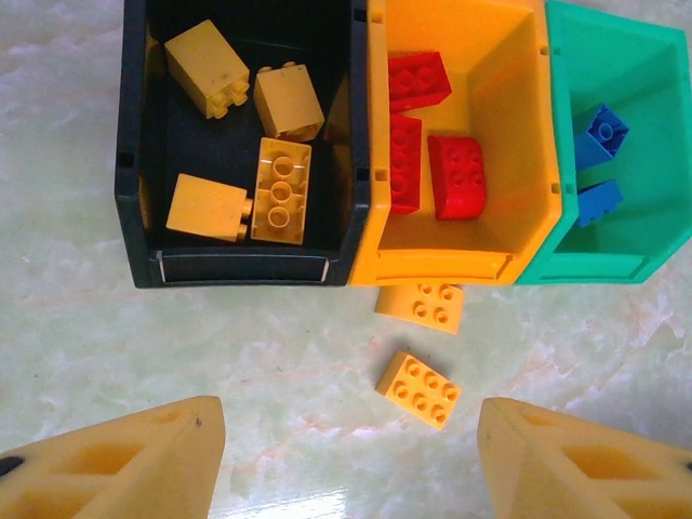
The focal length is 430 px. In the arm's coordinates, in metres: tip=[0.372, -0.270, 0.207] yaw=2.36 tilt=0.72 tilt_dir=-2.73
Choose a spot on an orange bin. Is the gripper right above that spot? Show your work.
Orange bin: at (519, 141)
Spot straight below the gripper: (261, 344)
Offset right in the picture: about 0.155 m
Offset up in the picture: about 0.134 m
Picture right, in the arm's axes = (cos(yaw), sin(yaw)) = (cos(2.36), sin(2.36)) = (-0.710, 0.704)
Picture up, in the arm's axes = (-sin(yaw), cos(yaw)) = (-0.704, -0.710)
Move = offset right * picture right + offset up * picture up = 0.155 * (-0.710, 0.704) + 0.134 * (-0.704, -0.710) = (-0.204, 0.014) m
Target = tip + move = (0.372, -0.270) + (-0.204, 0.014) = (0.168, -0.256) m
Length of the move = sqrt((-0.204)^2 + 0.014^2) = 0.204 m
Lined up (within 0.02 m)? 0.204 >= 0.02, so no
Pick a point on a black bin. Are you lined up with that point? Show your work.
Black bin: at (135, 162)
Spot straight below the gripper: (261, 344)
Offset right in the picture: about -0.068 m
Offset up in the picture: about 0.086 m
Picture right, in the arm's axes = (cos(yaw), sin(yaw)) = (cos(2.36), sin(2.36)) = (-0.710, 0.704)
Picture up, in the arm's axes = (-sin(yaw), cos(yaw)) = (-0.704, -0.710)
Move = offset right * picture right + offset up * picture up = -0.068 * (-0.710, 0.704) + 0.086 * (-0.704, -0.710) = (-0.012, -0.109) m
Target = tip + move = (0.372, -0.270) + (-0.012, -0.109) = (0.360, -0.379) m
Length of the move = sqrt((-0.012)^2 + (-0.109)^2) = 0.110 m
Lined up (within 0.02 m)? 0.110 >= 0.02, so no
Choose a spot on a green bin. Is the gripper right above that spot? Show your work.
Green bin: at (649, 119)
Spot straight below the gripper: (261, 344)
Offset right in the picture: about 0.274 m
Offset up in the picture: about 0.169 m
Picture right, in the arm's axes = (cos(yaw), sin(yaw)) = (cos(2.36), sin(2.36)) = (-0.710, 0.704)
Picture up, in the arm's axes = (-sin(yaw), cos(yaw)) = (-0.704, -0.710)
Move = offset right * picture right + offset up * picture up = 0.274 * (-0.710, 0.704) + 0.169 * (-0.704, -0.710) = (-0.314, 0.073) m
Target = tip + move = (0.372, -0.270) + (-0.314, 0.073) = (0.058, -0.197) m
Length of the move = sqrt((-0.314)^2 + 0.073^2) = 0.322 m
Lined up (within 0.02 m)? 0.322 >= 0.02, so no
